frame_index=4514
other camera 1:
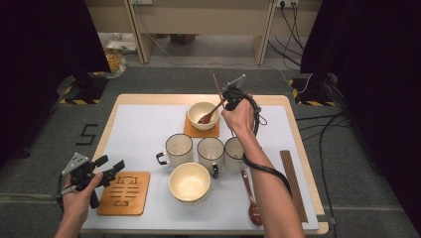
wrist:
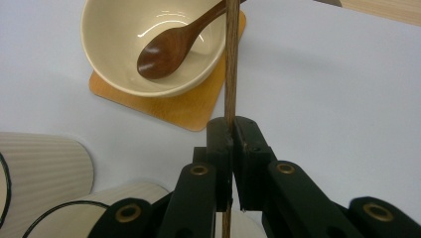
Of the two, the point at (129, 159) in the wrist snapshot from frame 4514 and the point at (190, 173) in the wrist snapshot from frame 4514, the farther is the point at (129, 159) in the wrist snapshot from frame 4514.
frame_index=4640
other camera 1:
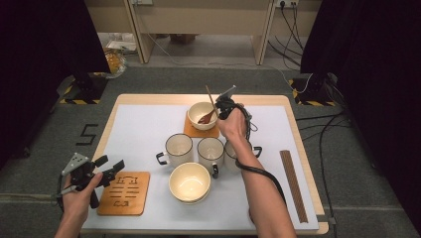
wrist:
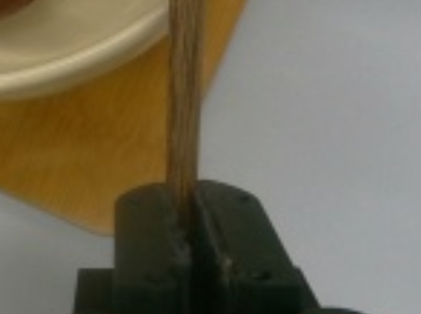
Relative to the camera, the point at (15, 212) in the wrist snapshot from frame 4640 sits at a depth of 16.7 centimeters.
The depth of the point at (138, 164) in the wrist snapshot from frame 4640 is 16.8 centimeters.
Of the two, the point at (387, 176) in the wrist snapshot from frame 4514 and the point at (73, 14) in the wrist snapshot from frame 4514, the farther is the point at (73, 14) in the wrist snapshot from frame 4514.
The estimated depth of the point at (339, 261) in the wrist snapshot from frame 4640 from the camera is 17.2 centimeters.
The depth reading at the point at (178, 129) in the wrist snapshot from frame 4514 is 22.8 centimeters.
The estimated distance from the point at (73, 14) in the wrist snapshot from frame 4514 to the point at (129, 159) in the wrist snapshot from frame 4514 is 18.4 centimeters.
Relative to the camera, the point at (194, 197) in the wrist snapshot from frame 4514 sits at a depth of 6.1 centimeters.
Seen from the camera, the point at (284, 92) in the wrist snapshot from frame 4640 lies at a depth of 17.6 centimeters.
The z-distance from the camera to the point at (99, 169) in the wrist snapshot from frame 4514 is 22.9 centimeters.
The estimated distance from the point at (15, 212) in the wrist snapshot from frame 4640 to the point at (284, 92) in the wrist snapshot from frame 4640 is 8.1 centimeters.
